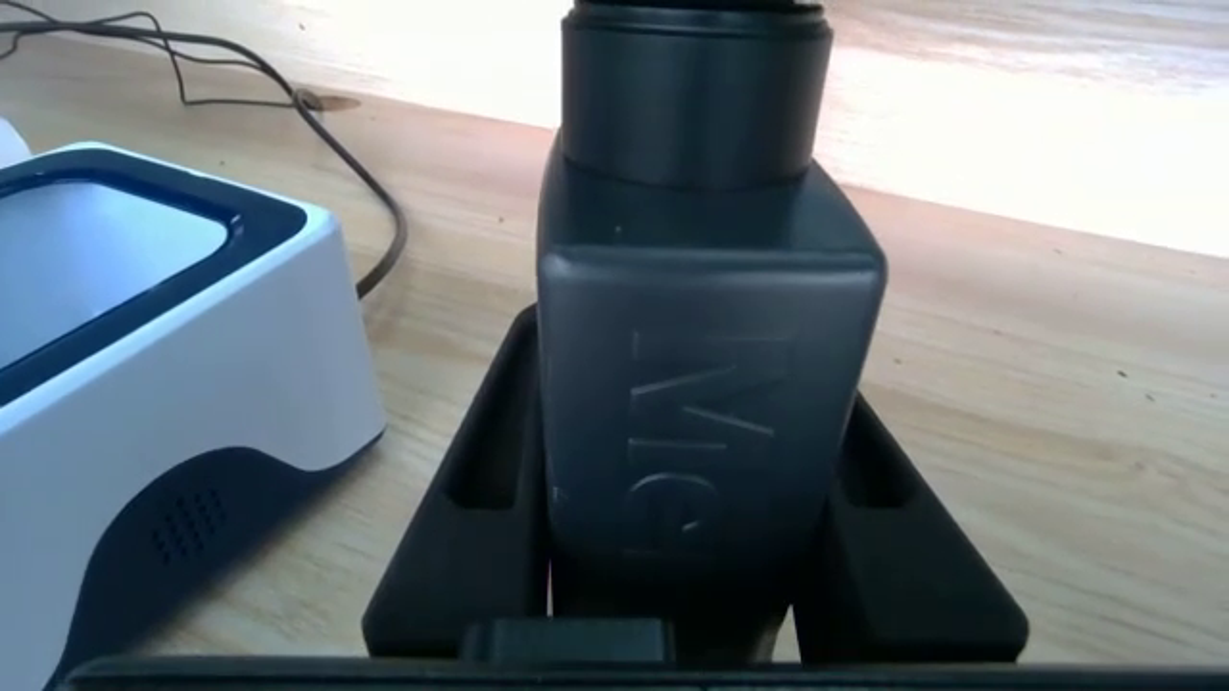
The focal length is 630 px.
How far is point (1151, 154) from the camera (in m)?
0.320
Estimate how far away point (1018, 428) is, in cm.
20.6
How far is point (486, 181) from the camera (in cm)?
35.6
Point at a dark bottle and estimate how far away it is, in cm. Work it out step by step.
Location: (715, 267)
Edges: (540, 290), (882, 290)
Size in pixels = 882 - 540 = 342 px
Actual size ≈ 3.4 cm
Depth = focal length * actual size / size in pixels = 630 * 3.4 / 342 = 6.3 cm
